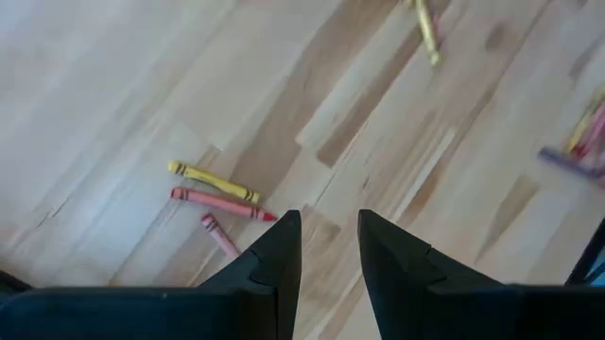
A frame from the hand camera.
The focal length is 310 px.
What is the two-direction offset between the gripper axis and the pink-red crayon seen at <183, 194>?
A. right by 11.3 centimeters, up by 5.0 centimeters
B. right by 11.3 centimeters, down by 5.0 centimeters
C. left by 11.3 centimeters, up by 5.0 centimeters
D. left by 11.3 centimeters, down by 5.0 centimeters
D
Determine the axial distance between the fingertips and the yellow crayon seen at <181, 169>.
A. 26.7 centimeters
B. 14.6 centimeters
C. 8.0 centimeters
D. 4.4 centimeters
B
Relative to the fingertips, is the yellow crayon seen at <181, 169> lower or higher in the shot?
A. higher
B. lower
A
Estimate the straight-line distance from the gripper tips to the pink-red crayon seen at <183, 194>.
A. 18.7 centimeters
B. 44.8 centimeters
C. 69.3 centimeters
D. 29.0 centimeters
A
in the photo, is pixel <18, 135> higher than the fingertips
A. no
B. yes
B
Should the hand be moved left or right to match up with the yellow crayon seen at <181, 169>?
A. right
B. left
B
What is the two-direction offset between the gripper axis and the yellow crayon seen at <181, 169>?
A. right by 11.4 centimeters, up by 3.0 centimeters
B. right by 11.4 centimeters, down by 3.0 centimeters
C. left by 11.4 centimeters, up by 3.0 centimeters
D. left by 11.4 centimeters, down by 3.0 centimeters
D
